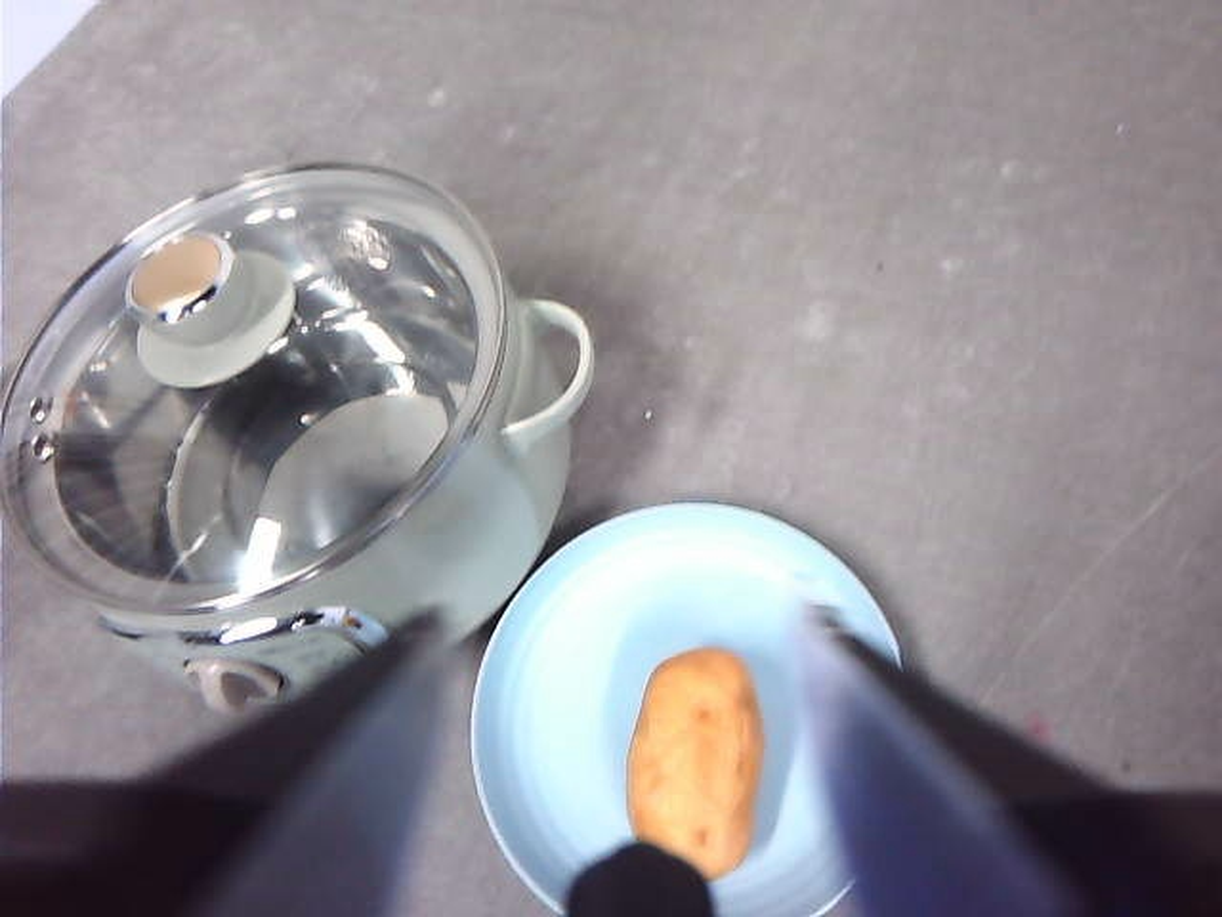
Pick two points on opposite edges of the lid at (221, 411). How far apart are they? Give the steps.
Physical span ≈ 23.5 cm
Endpoints: (47, 557), (463, 209)
Span in the image = sqrt((463 - 47)^2 + (557 - 209)^2) = 542 px
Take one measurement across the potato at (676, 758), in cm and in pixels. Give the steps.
Physical span ≈ 5.3 cm
Endpoints: (631, 752), (758, 769)
Span in the image = sqrt((758 - 631)^2 + (769 - 752)^2) = 128 px
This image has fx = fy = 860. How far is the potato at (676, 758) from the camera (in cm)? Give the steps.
Distance = focal length * physical span / span in the image = 860 * 5.3 / 128 = 35.6 cm
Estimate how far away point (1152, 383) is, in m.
0.454
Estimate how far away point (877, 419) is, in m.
0.473
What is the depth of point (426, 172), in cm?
63.4
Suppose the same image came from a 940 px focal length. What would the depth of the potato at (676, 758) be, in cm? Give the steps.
Distance = focal length * physical span / span in the image = 940 * 5.3 / 128 = 38.9 cm
